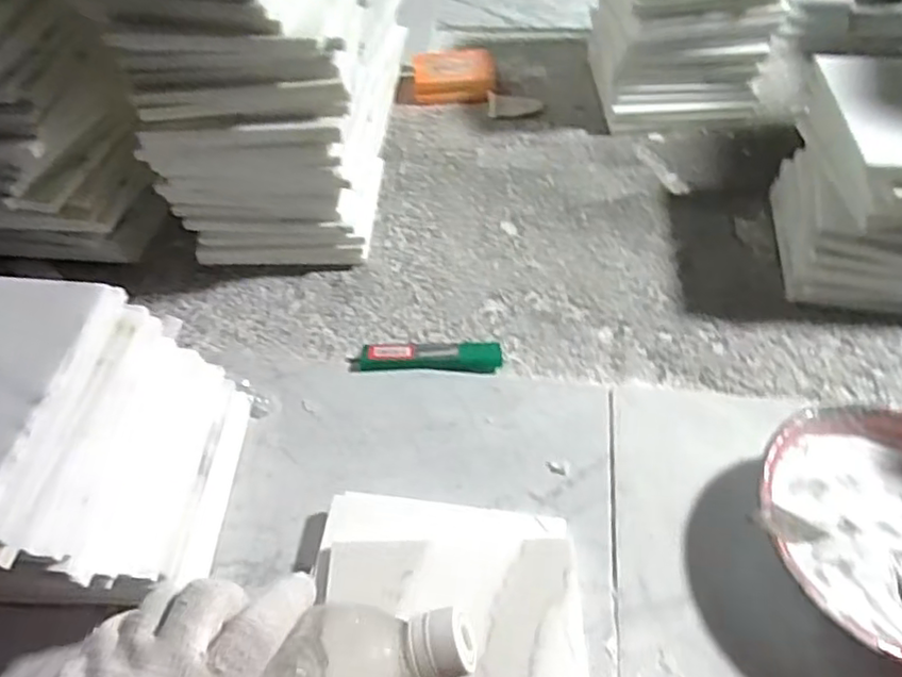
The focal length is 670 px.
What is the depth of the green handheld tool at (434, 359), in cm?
55.2
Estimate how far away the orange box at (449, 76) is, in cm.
80.6
